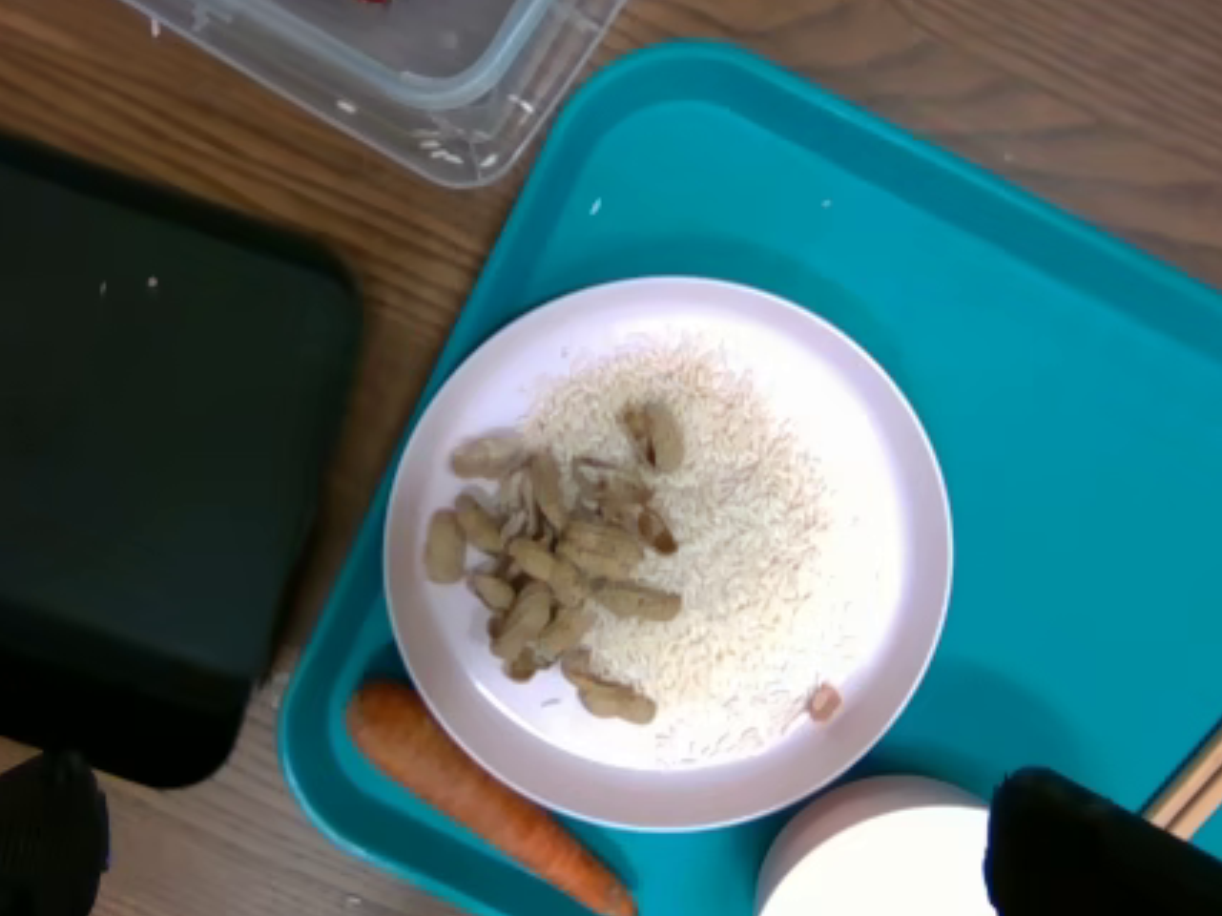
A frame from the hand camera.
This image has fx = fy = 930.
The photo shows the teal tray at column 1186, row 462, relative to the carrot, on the right.
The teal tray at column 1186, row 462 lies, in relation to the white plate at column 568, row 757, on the right side of it in the image.
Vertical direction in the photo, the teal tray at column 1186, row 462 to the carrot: down.
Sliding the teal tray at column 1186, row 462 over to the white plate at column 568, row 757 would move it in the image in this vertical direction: down.
